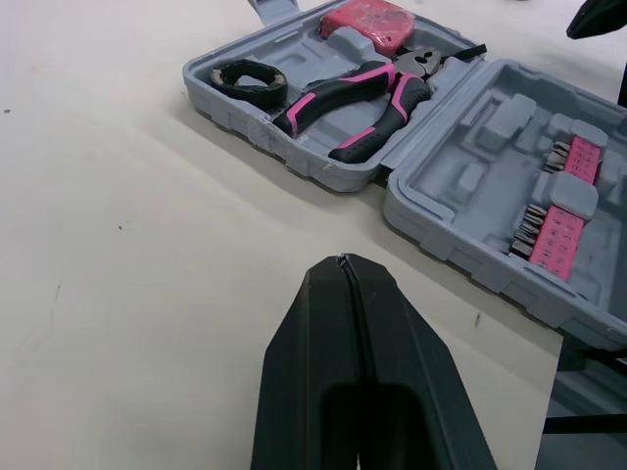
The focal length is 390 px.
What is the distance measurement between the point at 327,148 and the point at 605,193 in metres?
0.153

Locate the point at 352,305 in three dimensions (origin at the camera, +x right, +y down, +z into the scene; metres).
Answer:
(0.007, 0.012, 0.071)

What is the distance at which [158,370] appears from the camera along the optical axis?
12.6 centimetres

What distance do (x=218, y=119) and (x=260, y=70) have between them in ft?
0.151

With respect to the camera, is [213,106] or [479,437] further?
[213,106]

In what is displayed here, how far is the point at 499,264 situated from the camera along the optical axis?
0.151 m

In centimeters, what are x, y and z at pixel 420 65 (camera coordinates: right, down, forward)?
(7.3, -11.8, 26.0)

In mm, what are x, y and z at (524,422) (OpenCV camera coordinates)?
(74, 65, 134)

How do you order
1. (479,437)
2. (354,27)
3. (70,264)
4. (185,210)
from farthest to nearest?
(354,27) > (185,210) > (70,264) > (479,437)

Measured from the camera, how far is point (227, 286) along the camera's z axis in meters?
0.150

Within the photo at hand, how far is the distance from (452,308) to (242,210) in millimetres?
101

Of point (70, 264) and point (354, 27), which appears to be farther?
point (354, 27)

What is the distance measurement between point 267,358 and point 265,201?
0.121 metres

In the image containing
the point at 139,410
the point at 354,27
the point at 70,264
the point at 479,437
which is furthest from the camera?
the point at 354,27

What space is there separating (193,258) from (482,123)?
185 mm

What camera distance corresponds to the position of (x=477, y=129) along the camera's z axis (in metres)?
0.226

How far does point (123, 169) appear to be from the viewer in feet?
0.593

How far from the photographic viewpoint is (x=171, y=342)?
13.3 centimetres

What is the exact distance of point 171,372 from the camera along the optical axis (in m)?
0.127

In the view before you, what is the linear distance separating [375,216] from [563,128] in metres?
0.147

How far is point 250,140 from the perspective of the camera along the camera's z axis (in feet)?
0.677

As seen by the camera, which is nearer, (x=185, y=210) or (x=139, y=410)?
(x=139, y=410)

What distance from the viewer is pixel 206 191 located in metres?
0.180
